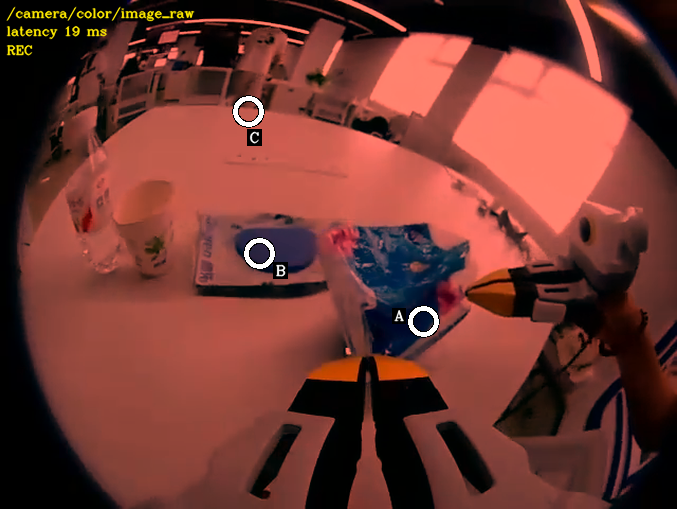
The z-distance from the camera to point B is twenty-four centimetres.
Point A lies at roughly sixteen centimetres from the camera.
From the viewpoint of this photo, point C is sixty-six centimetres away.
